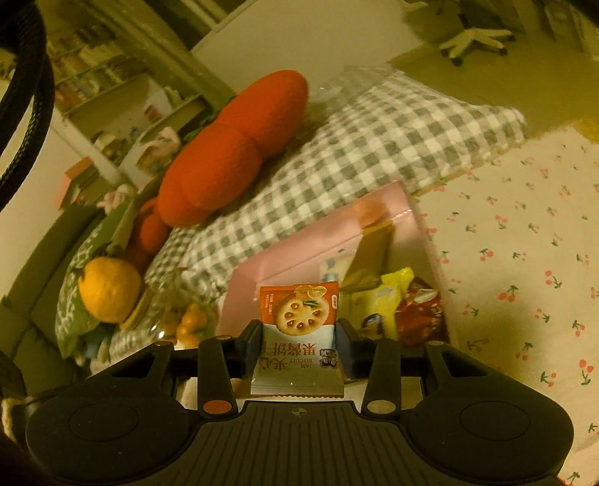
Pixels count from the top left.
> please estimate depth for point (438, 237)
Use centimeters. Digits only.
25.4
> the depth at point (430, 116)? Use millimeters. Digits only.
285
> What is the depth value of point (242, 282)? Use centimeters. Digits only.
38.9
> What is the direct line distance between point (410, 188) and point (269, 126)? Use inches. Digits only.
8.4
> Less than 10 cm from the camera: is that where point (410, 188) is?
no
